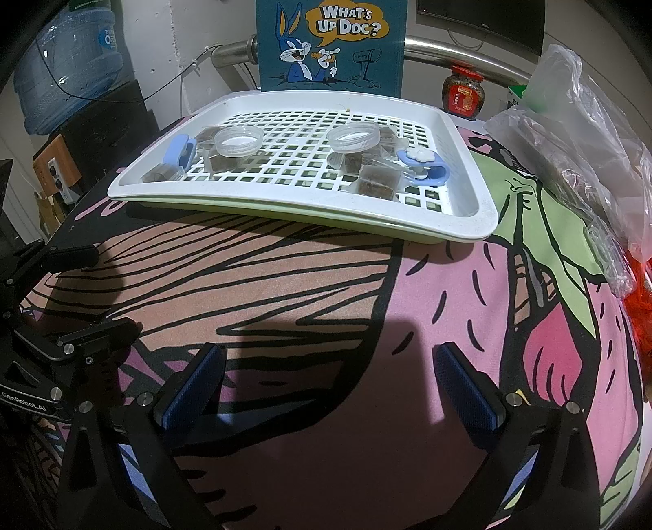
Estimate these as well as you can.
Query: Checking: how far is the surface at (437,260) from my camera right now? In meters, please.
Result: 0.145 m.
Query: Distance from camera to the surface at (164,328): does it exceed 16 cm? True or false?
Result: False.
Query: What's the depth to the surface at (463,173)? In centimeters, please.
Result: 15.5 cm.
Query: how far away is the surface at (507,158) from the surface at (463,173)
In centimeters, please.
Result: 19.0 cm.
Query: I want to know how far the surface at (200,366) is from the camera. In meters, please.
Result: 0.082 m.
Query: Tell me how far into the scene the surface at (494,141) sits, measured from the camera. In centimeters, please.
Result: 27.1 cm.
